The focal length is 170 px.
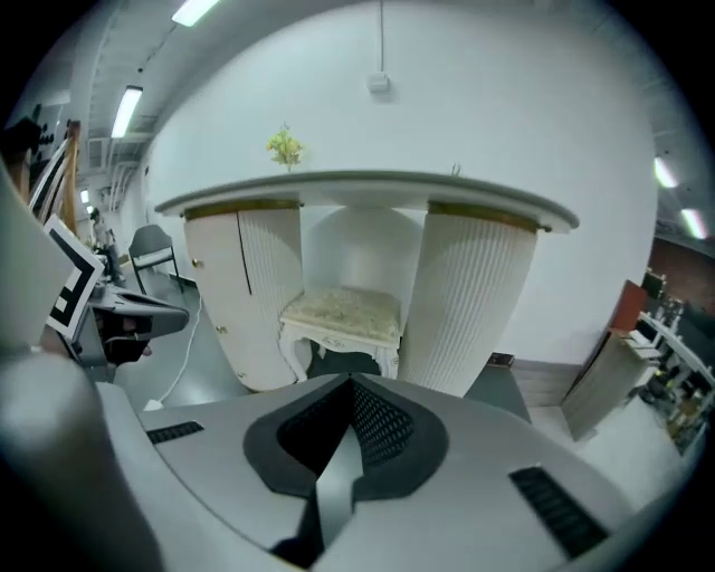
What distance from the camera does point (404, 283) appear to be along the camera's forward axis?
955 millimetres

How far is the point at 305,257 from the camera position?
1028 mm

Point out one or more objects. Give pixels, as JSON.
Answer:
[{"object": "stool", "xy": [341, 314]}, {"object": "dressing table", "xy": [369, 188]}]

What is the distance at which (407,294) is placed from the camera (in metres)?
0.983
